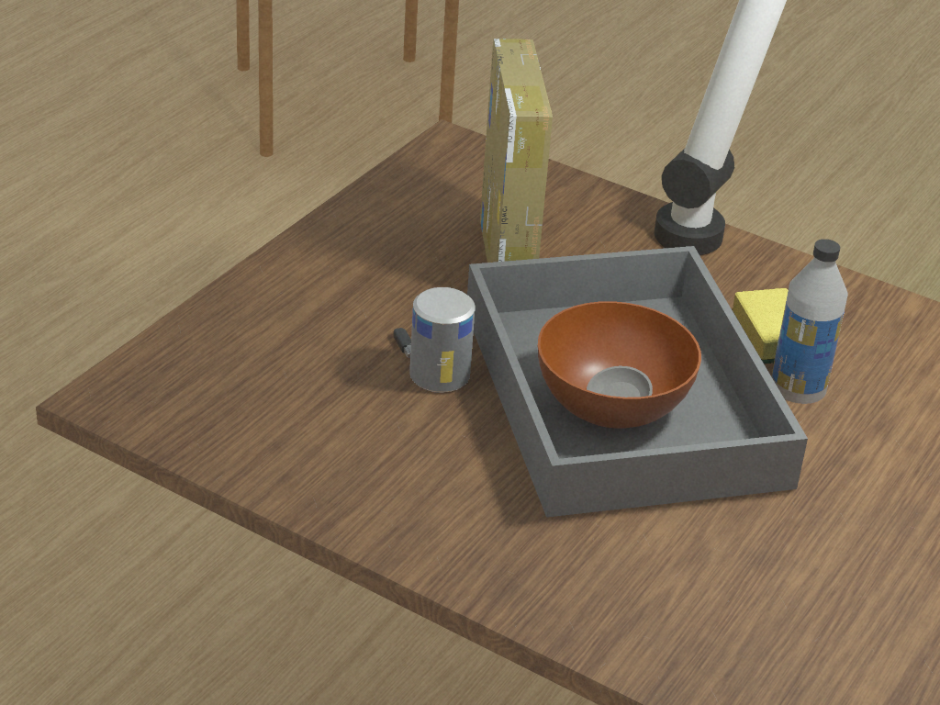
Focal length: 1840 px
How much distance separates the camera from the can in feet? 7.1
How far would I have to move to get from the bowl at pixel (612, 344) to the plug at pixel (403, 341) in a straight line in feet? 0.9
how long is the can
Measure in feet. 0.4
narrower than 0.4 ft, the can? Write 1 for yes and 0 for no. 1
